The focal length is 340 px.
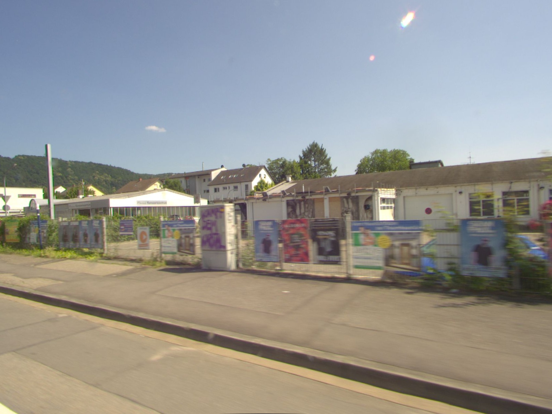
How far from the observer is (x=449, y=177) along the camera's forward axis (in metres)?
32.3

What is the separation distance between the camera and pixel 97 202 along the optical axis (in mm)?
48612

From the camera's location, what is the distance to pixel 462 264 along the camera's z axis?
18.0 ft

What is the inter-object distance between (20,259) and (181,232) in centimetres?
581

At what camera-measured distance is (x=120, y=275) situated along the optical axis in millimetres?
7276

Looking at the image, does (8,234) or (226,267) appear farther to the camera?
(8,234)

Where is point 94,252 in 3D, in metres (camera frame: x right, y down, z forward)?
(-5.69, 1.35, 10.33)

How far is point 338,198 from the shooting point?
1053 inches

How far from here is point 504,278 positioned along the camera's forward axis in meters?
5.17

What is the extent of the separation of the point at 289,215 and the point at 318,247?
73.1 feet

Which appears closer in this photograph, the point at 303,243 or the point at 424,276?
the point at 424,276

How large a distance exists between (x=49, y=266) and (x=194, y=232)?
4191mm

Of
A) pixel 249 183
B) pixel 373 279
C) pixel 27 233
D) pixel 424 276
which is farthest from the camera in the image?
pixel 249 183

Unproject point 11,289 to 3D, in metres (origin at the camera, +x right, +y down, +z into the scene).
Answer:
(-5.29, 1.59, 6.53)

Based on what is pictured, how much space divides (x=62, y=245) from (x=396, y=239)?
35.4ft

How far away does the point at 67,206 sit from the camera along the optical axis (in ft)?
174

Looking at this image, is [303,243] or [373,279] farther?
[373,279]

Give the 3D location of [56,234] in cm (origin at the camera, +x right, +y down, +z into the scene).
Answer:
(-764, 93, 1145)

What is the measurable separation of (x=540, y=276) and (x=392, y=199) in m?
26.0

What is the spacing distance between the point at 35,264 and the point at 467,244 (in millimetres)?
10610

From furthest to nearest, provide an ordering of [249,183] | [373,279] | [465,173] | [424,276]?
[249,183], [465,173], [373,279], [424,276]

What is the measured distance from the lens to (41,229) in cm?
1162

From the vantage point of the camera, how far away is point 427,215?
30656 millimetres
